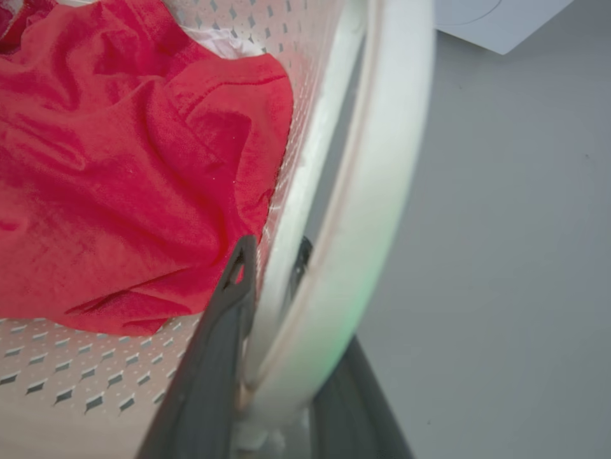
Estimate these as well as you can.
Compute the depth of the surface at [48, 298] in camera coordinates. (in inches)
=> Looks like 6.2in.
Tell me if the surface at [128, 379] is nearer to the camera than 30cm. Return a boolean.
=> True
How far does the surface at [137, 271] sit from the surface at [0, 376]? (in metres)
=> It comes to 0.083m.
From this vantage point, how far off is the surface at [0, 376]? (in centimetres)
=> It's about 13.7cm away.
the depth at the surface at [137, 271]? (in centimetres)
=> Roughly 17.4cm.
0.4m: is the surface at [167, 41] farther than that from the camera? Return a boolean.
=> False
